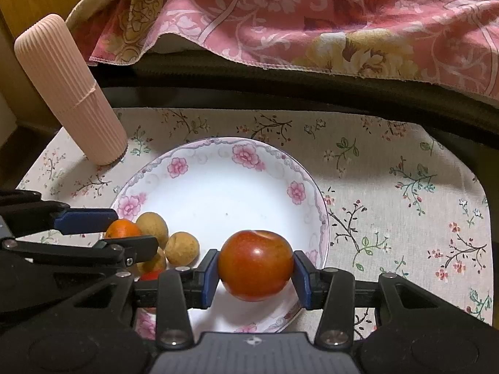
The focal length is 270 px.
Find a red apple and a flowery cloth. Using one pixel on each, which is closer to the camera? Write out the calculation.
Red apple: at (256, 260), depth ≈ 12.1 cm
Flowery cloth: at (408, 210), depth ≈ 20.5 cm
Depths: 12.1 < 20.5
Answer: red apple
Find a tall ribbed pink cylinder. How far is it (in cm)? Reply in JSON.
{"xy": [49, 56], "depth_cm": 16.9}
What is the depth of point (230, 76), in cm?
25.9
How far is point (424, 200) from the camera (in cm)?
20.6
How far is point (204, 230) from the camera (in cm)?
22.2
